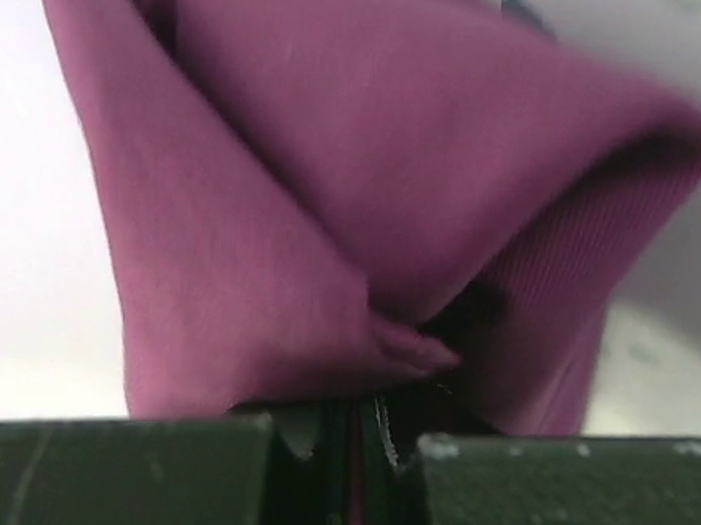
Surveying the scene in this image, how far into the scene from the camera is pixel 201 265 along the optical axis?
0.110 metres

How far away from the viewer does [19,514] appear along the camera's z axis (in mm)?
32

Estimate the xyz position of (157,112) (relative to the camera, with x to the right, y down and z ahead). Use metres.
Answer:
(-0.037, -0.029, 0.120)

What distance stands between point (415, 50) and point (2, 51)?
0.638 meters

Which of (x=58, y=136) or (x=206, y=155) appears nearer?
(x=206, y=155)

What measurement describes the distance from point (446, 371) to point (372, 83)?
57mm

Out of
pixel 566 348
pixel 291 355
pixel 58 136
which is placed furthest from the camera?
pixel 58 136

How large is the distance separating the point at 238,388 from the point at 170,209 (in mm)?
35

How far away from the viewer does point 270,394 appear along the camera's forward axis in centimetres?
9.1

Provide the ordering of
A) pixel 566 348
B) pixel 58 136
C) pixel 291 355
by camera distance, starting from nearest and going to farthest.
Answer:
pixel 291 355, pixel 566 348, pixel 58 136

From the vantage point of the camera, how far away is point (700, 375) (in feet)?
0.419

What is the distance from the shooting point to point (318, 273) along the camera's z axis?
10.4 centimetres

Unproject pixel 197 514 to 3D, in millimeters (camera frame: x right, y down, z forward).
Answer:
(-8, 12, 31)

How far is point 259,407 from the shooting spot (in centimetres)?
8.7

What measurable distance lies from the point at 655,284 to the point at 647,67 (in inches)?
1.79

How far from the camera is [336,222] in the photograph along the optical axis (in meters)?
0.115

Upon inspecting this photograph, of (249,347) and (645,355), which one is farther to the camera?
(645,355)

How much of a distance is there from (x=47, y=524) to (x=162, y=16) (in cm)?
13.4

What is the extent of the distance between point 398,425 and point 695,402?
0.287 ft

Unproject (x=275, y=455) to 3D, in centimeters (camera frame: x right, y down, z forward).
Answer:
(-0.5, 1.2, 3.8)

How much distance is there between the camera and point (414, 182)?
11.3cm

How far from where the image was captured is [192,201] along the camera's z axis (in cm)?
11.3

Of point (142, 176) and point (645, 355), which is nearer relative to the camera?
point (142, 176)
